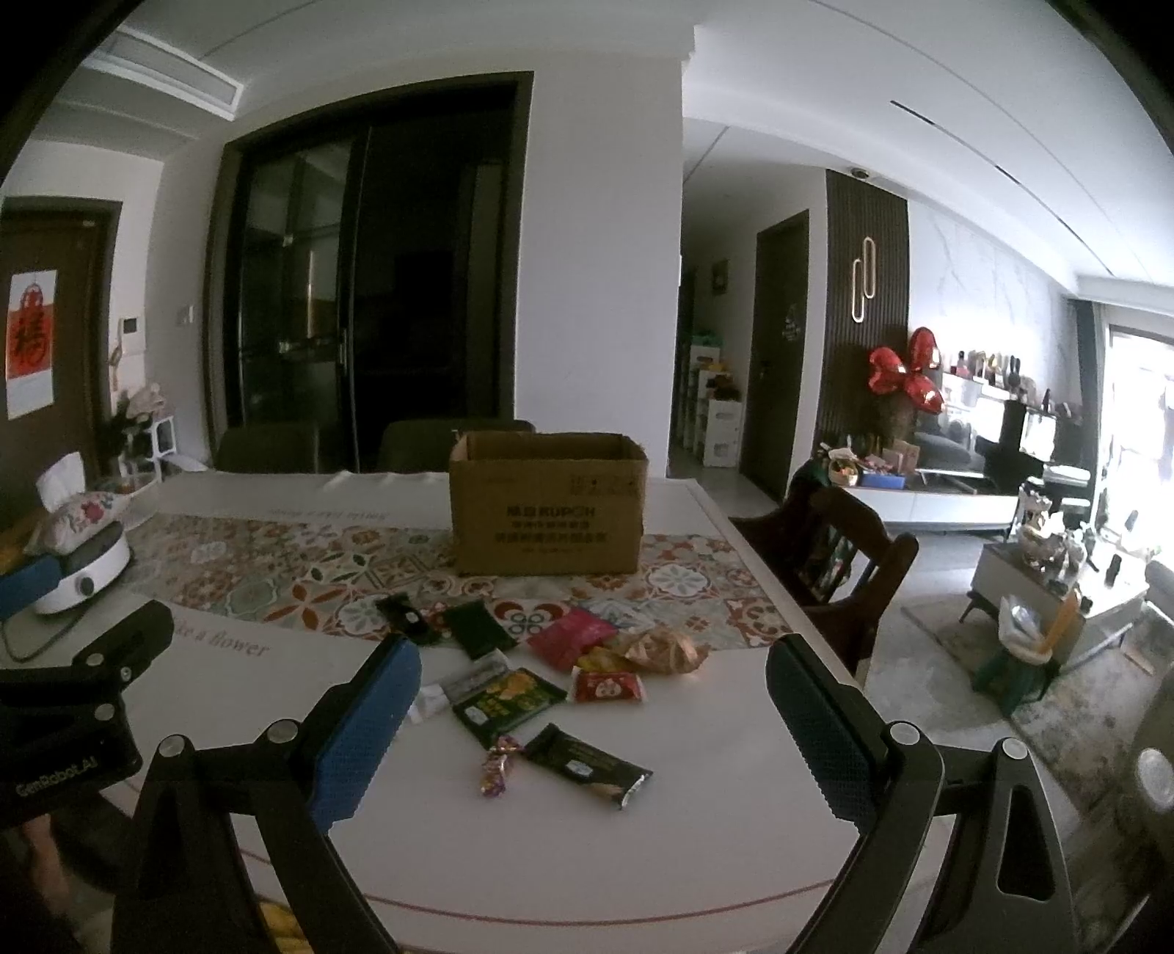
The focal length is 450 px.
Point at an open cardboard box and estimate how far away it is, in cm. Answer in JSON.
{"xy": [549, 501], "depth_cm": 51.5}
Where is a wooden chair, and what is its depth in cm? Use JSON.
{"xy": [837, 566], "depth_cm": 70.9}
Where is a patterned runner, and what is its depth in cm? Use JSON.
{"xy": [316, 573], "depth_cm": 51.2}
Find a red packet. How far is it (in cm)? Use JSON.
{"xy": [607, 687], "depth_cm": 35.1}
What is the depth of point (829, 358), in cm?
234.2
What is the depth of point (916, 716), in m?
1.138
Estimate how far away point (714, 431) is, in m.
3.716
